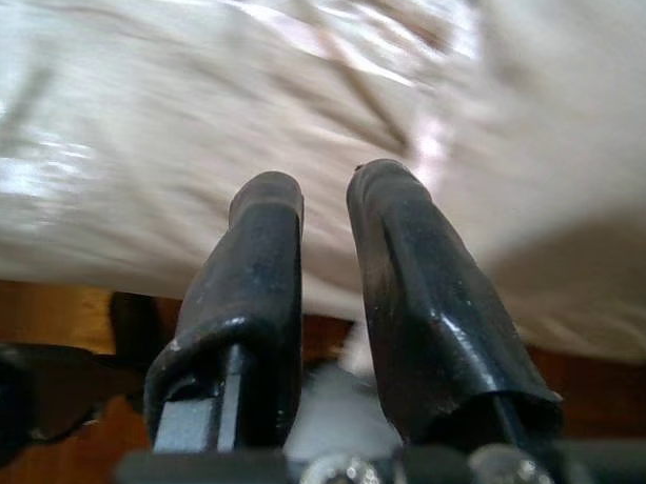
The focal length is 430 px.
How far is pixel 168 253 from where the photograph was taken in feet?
0.776

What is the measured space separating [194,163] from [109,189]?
50 millimetres

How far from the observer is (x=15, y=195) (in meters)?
0.230

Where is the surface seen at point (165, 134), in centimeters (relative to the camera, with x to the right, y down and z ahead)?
(-8.6, -5.9, 22.6)

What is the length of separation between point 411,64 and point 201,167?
4.94 inches

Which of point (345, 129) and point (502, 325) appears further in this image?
point (345, 129)

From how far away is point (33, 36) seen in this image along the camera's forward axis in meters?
0.229

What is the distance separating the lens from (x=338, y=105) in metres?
0.226

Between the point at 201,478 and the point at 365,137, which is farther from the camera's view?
the point at 365,137

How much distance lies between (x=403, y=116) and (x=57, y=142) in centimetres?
19.1

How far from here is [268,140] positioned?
0.753ft

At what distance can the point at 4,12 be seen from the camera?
0.763 ft

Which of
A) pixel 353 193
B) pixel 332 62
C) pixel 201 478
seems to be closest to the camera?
pixel 201 478

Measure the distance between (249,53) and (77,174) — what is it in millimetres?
117

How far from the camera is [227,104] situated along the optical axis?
0.741ft

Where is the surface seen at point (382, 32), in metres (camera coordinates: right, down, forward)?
(0.031, -0.111, 0.217)

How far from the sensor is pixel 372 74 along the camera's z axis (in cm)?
22.0

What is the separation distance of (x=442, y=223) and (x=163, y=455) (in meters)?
0.055

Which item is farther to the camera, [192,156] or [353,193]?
[192,156]

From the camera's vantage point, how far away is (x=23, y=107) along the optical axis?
23.0 centimetres

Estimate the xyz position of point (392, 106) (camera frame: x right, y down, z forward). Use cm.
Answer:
(3.7, -7.2, 22.1)

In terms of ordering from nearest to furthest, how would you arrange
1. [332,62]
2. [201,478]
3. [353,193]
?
[201,478]
[353,193]
[332,62]

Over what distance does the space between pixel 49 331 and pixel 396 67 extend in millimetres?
909
